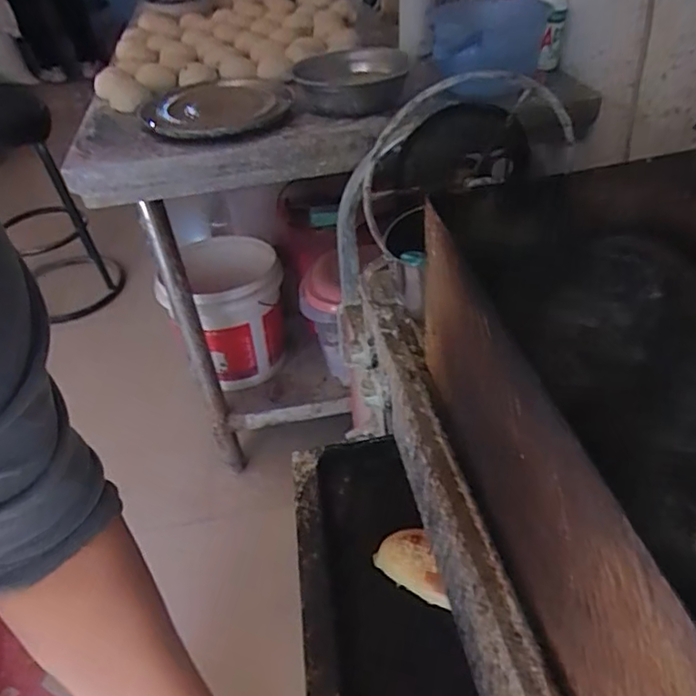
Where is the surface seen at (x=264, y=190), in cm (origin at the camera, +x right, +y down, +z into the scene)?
(-21.2, -40.0, 152.6)

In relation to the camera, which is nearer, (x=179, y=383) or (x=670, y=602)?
(x=670, y=602)

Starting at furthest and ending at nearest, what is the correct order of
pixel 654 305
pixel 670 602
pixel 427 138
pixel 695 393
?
pixel 427 138 > pixel 654 305 > pixel 695 393 > pixel 670 602

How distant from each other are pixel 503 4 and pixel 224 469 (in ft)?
3.370

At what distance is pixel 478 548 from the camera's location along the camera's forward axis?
0.489 metres

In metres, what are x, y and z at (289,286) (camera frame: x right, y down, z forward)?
(-0.138, -0.145, 1.412)

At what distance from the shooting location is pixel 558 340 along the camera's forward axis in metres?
0.505

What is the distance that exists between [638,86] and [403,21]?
44.1 centimetres

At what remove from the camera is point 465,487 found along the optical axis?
534mm

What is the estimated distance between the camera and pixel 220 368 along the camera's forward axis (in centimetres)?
124.7

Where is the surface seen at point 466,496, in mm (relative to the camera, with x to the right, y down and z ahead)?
(105, 131, 529)

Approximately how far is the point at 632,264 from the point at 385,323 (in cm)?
28.4

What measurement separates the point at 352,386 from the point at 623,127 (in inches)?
26.95

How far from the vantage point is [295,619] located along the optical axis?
1.239 meters

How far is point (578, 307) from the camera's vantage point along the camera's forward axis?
1.709 ft

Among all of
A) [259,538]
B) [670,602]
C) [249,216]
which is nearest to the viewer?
[670,602]

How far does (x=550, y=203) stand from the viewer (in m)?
0.592

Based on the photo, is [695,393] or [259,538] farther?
[259,538]

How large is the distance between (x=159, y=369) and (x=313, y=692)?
850 mm

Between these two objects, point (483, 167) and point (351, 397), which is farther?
point (351, 397)

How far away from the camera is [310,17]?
1.202 metres

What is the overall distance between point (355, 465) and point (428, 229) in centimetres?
31.2

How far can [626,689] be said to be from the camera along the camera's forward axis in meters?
0.313
